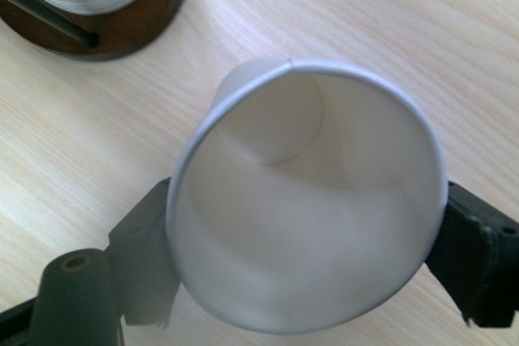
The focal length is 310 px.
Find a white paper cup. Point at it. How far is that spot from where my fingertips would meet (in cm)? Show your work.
Where the fingertips would meet: pixel (299, 191), depth ≈ 11.2 cm
White paper cup: pixel (306, 276), depth ≈ 9.4 cm
Forward = object depth - fingertip depth = 9.4 - 11.2 = -1.8 cm
Right of the fingertips ≈ 0.1 cm
Down from the fingertips ≈ 2.4 cm
Straight-line distance = √(forward² + right² + down²) = √((-1.8)² + 0.1² + 2.4²) = 3.0 cm
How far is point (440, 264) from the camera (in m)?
0.083
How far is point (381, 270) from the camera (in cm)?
8.9
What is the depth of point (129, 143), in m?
0.177
